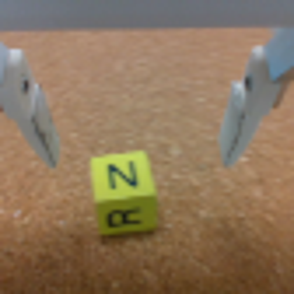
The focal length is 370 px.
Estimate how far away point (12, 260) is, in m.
0.213
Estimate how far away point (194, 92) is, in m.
0.327
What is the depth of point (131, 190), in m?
0.206
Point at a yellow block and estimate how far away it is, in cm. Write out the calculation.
Position in the image: (124, 190)
Endpoints: (120, 154), (129, 230)
Apparent size = √((129 - 120)² + (230 - 154)²) = 77 px
Physical size ≈ 4.6 cm
Distance from the camera = focal length · physical size / apparent size = 370 · 4.6 / 77 = 22.1 cm
